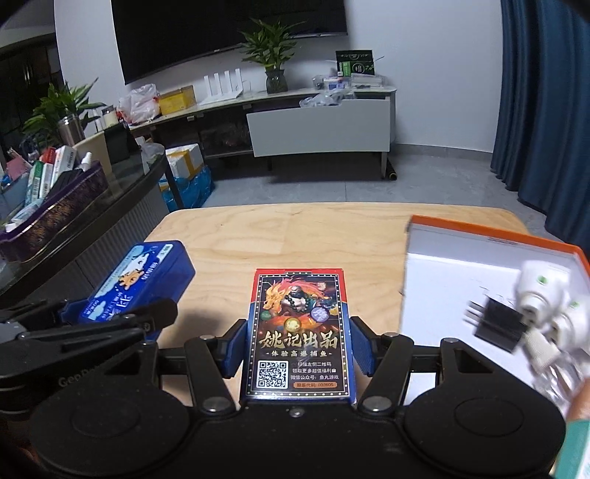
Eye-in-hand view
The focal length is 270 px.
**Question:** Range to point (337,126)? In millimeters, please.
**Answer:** about 1044 millimetres

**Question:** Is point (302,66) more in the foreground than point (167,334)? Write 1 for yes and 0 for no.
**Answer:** 0

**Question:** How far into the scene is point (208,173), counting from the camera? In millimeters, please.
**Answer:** about 1326 millimetres

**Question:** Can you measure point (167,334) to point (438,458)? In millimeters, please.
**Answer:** about 266 millimetres

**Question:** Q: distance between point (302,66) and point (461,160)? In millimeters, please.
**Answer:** about 1112 millimetres

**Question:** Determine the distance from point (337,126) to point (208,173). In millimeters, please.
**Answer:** about 692 millimetres

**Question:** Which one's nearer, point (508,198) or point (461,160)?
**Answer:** point (508,198)

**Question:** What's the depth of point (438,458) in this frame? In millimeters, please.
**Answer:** about 36 millimetres

